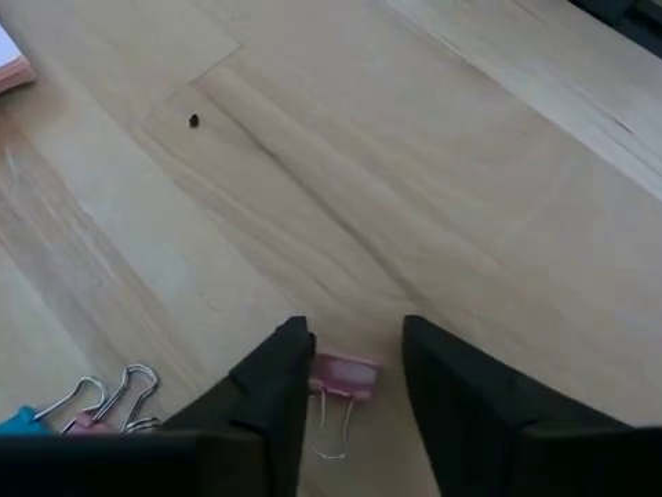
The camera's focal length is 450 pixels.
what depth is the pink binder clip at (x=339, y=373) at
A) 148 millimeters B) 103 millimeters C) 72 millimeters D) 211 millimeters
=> B)
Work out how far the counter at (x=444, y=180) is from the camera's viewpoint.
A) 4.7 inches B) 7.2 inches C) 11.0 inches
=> A)
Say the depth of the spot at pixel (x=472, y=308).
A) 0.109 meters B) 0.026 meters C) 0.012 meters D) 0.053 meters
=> A)
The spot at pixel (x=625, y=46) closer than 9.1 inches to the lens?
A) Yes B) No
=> A)
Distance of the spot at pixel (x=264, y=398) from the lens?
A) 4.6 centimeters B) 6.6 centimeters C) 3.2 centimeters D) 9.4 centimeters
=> B)
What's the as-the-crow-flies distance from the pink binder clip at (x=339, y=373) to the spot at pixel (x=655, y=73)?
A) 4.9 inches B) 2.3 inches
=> A)
